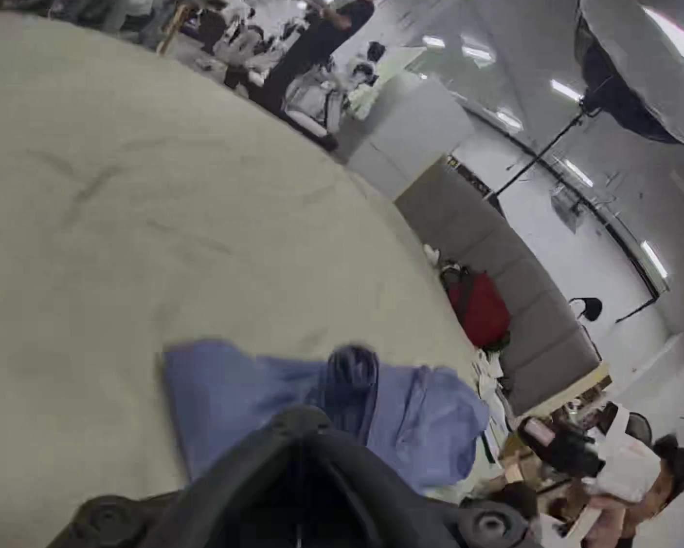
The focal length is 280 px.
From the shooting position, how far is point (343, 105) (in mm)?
2781

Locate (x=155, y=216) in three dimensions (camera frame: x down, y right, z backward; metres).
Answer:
(-0.054, -0.161, -0.203)

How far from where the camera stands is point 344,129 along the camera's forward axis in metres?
3.496

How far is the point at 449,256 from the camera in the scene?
43.33 inches

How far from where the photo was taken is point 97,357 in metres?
0.105

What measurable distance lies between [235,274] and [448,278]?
2.941ft

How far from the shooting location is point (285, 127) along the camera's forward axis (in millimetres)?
842

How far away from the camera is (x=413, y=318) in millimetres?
520

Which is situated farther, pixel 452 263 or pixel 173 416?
pixel 452 263

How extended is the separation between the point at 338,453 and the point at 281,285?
21.8cm

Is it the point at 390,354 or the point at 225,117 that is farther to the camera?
the point at 225,117

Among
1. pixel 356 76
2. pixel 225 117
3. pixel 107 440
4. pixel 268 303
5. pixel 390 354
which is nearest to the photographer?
pixel 107 440

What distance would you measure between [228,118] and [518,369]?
1130 mm

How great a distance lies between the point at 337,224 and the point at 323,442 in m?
0.478

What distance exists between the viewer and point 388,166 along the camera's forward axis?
3362 millimetres

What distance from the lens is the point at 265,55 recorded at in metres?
2.702

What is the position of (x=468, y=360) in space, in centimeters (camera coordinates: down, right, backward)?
(22.0, 33.8, -66.5)

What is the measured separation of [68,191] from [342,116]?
3.351m

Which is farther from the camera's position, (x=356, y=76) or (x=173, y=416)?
(x=356, y=76)

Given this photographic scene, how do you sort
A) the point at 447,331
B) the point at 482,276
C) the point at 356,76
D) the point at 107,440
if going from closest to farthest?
1. the point at 107,440
2. the point at 447,331
3. the point at 482,276
4. the point at 356,76

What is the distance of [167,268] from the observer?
0.594ft

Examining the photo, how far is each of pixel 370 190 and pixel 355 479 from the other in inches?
45.31

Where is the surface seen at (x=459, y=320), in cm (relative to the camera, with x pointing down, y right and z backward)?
(14.5, 38.6, -85.7)
